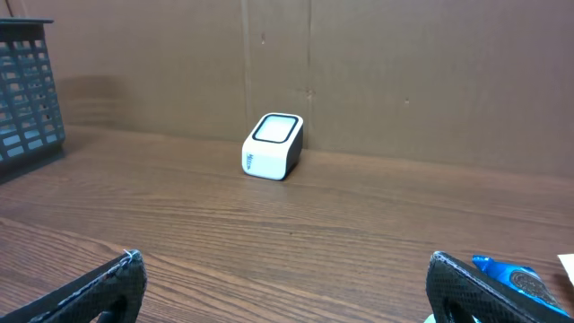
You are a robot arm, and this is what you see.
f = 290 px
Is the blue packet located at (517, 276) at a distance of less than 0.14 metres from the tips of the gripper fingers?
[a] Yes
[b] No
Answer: b
